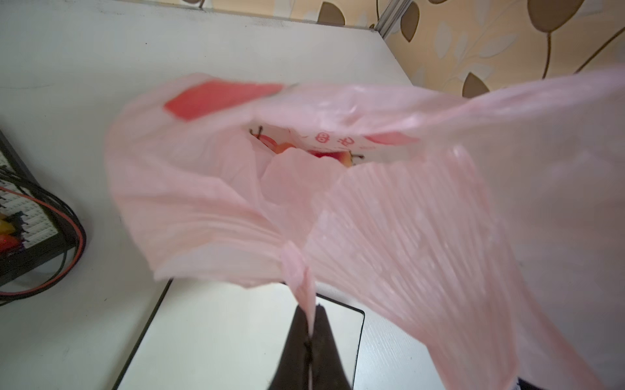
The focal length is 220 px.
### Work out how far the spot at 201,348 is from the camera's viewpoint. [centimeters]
20

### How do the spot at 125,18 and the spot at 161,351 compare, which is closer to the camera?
spot at 161,351

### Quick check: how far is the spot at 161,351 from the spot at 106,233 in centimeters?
12

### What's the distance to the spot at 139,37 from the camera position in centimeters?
31

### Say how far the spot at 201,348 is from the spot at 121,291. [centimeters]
9

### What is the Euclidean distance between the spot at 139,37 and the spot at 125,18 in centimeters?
4

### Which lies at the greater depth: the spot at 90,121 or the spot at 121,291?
spot at 90,121

